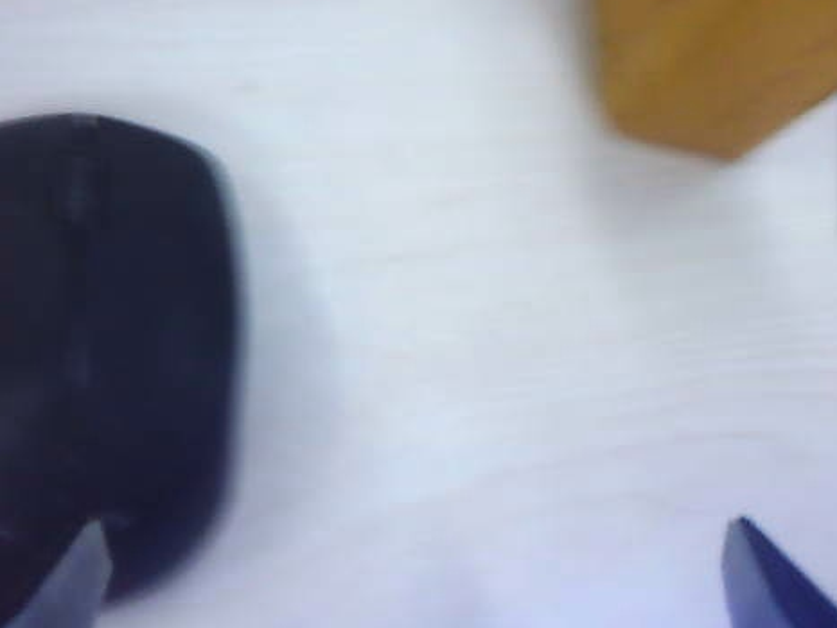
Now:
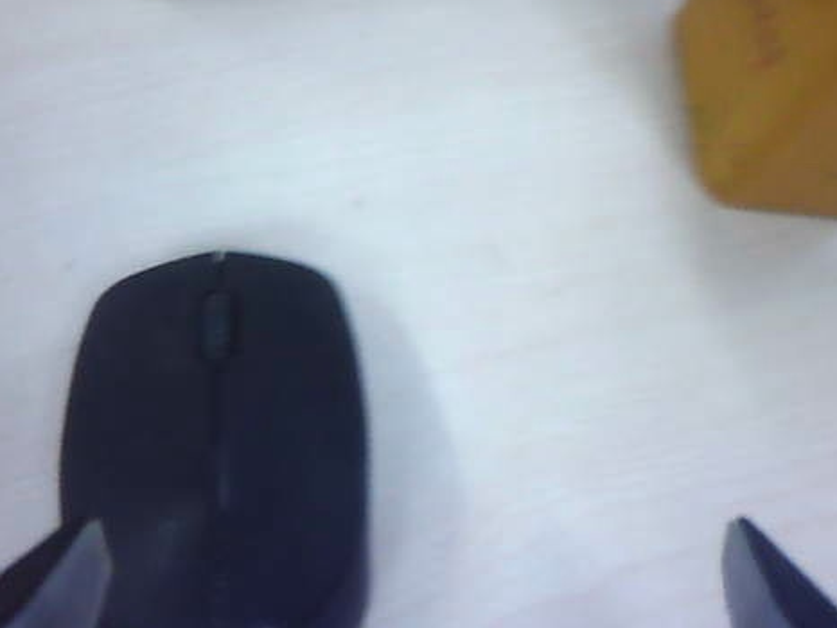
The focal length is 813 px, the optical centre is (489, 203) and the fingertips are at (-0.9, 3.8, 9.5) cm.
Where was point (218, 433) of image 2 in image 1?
[76, 304]
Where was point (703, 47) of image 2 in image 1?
out of view
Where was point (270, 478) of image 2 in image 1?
[132, 357]
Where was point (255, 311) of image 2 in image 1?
[125, 180]
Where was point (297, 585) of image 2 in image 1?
[156, 470]
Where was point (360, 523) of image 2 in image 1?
[225, 415]
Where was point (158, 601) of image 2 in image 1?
out of view
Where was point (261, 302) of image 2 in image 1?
[131, 172]
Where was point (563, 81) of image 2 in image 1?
out of view
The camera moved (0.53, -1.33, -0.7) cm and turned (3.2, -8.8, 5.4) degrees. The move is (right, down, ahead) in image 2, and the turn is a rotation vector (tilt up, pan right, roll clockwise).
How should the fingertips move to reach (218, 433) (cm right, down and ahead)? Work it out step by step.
Same point in image 1: (76, 304)
Lens distortion: small
Corrected for the turn = (76, 304) rotated by (-3.2, 8.8, -5.4) degrees = (232, 374)
Parallax in y = 374 - 433 = -59 px
Pixels from centre = 374 - 203 = 171 px
Depth = (focal length × move down - pixels from centre × move ahead) / parallax = (813 × (-1.33) - 171 × (-0.7)) / (-59) = (-1081.29 - (-119.7)) / (-59) = -961.59 / (-59) = 16.3 cm
Right of the camera = (x - centre x) × depth / focal length = (218 - 489) × 16.3 / 813 = -5.4 cm
Down from the camera = (y - centre y) × depth / focal length = (433 - 203) × 16.3 / 813 = 4.6 cm
Offset = (right, down, depth) - fingertips = (-5.4, 4.6, 16.3) - (-0.9, 3.8, 9.5) = (-4.5, 0.8, 6.8) cm
Between the fingers? no
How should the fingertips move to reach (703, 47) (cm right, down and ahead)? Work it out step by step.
Same point in image 1: out of view, so can't triangulate
Estimated depth ≈ 26.4 cm
Right of the camera = (x - centre x) × depth / focal length = (703 - 489) × 26.4 / 813 = 6.9 cm
Down from the camera = (y - centre y) × depth / focal length = (47 - 203) × 26.4 / 813 = -5.1 cm
Offset = (right, down, depth) - fingertips = (6.9, -5.1, 26.4) - (-0.9, 3.8, 9.5) = (7.8, -8.9, 16.9) cm
Between the fingers? no
